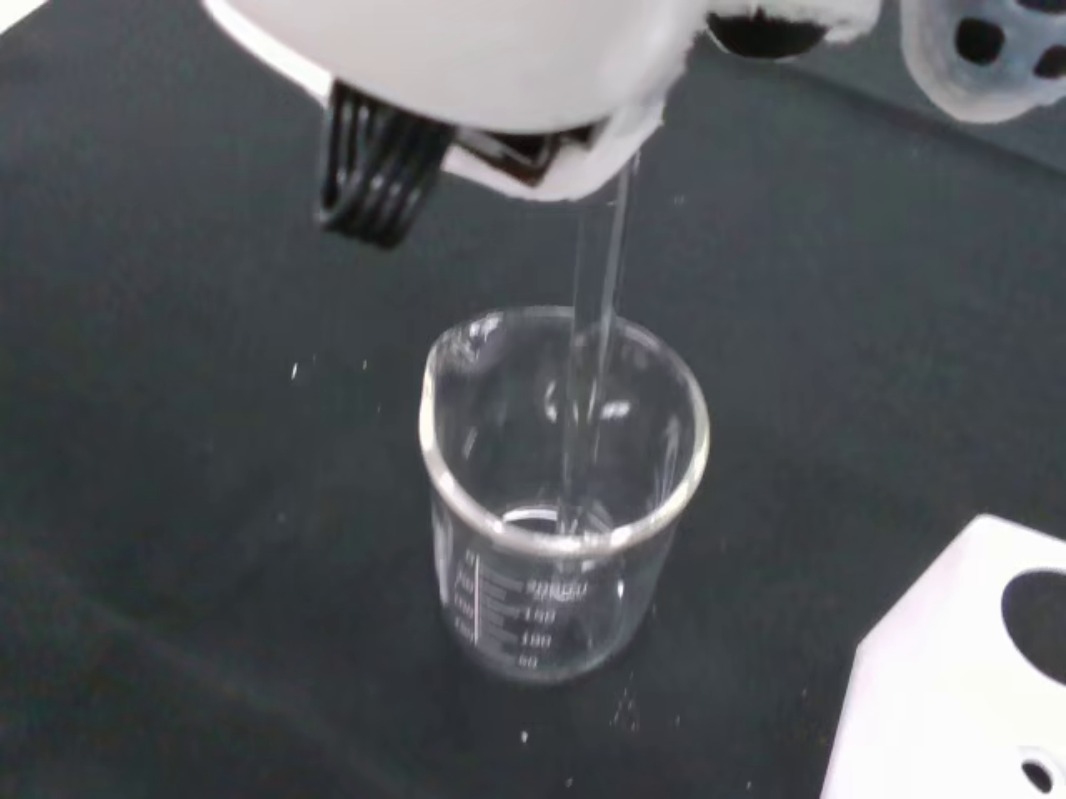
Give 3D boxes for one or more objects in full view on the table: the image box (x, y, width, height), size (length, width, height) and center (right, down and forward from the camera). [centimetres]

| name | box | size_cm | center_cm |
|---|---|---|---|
| clear glass beaker | [420, 308, 290, 374] | [6.6, 6.4, 9.7] | [0.5, 3.1, 27.4] |

